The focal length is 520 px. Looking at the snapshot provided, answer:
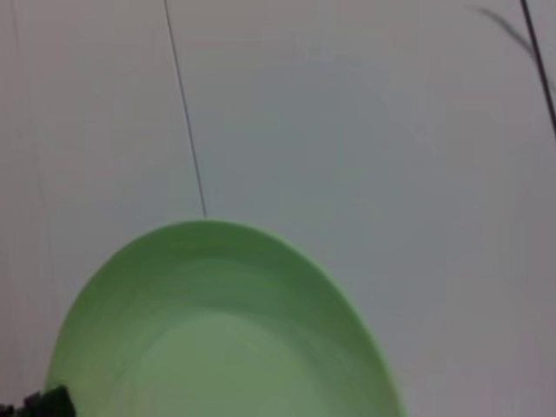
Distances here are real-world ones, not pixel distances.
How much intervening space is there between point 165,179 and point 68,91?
0.211 m

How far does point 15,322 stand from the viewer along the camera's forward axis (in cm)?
78.9

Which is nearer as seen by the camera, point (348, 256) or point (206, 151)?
point (348, 256)

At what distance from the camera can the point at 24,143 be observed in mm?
760

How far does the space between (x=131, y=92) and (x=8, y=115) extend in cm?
25.6

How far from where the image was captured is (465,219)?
0.424 m

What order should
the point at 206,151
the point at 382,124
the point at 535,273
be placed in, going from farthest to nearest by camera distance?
the point at 206,151
the point at 382,124
the point at 535,273

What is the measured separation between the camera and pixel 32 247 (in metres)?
0.758

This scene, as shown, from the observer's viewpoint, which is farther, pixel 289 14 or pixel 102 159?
pixel 102 159

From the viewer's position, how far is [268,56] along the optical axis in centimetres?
50.9

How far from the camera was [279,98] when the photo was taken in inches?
20.14

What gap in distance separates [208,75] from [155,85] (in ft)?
0.320

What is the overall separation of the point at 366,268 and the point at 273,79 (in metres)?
0.203

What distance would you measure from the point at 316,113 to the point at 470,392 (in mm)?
273

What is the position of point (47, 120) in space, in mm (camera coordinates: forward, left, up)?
(731, 325, 123)

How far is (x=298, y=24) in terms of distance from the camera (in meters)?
0.488

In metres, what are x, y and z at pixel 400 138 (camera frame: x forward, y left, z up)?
(0.450, -0.099, 0.061)

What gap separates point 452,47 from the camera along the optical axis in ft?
1.368

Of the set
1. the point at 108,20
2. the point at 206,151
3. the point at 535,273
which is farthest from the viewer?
the point at 108,20

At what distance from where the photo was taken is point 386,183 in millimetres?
458

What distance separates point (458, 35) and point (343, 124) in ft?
0.391

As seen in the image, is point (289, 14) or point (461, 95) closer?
point (461, 95)

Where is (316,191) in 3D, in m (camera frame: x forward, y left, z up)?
(0.495, -0.031, 0.017)
